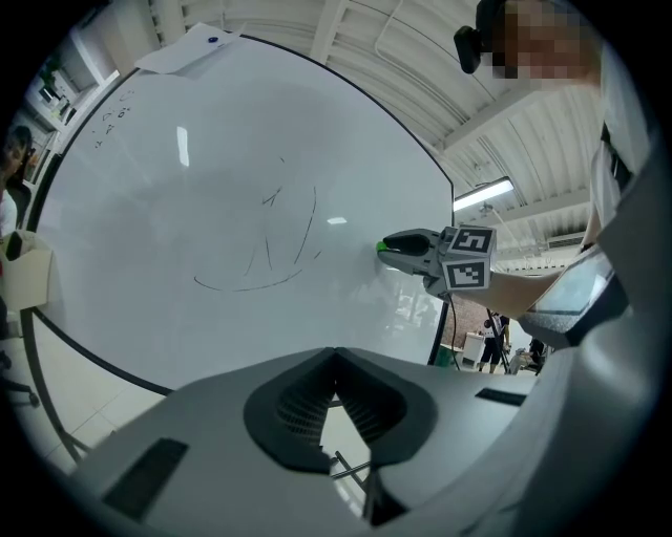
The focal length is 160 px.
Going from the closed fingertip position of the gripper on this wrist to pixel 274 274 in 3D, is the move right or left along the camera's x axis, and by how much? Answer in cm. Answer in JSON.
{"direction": "left", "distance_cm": 11.6}

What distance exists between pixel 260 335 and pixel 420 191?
0.630 metres

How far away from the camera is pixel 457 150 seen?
4.220 ft

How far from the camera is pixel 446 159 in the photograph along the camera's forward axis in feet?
4.693

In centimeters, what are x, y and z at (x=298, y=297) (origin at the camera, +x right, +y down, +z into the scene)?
(-7.0, 5.8, 28.9)

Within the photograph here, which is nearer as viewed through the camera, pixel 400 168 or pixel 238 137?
pixel 238 137

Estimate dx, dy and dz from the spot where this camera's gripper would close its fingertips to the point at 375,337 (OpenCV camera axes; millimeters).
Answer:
(93, 131, 274)

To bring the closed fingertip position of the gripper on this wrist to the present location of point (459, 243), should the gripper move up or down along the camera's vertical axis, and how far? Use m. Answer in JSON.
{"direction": "up", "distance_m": 0.086}

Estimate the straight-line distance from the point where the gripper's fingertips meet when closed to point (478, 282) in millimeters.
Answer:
208

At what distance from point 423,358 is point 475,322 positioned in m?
4.752

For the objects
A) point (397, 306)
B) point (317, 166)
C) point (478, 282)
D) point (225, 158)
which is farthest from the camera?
point (397, 306)

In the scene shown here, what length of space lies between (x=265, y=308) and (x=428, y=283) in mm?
299

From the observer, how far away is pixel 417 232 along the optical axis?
0.292 m

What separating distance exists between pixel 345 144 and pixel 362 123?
13.0 centimetres

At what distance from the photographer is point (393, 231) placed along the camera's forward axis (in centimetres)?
41.5

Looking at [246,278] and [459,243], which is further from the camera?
[246,278]

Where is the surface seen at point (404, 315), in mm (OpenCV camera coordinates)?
(204, 146, 440)

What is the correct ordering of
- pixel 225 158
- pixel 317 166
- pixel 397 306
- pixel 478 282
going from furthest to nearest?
1. pixel 397 306
2. pixel 317 166
3. pixel 225 158
4. pixel 478 282

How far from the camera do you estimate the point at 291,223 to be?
11.05 inches

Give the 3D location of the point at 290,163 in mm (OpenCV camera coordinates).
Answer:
(-91, -205, 275)

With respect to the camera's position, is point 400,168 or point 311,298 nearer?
point 311,298

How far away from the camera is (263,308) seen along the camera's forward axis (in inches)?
10.10

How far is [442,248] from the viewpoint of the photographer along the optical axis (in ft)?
0.745

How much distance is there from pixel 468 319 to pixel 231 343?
498.2 cm

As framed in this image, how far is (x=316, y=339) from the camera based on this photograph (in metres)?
0.306

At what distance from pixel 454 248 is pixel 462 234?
0.111ft

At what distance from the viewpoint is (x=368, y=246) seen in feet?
1.213
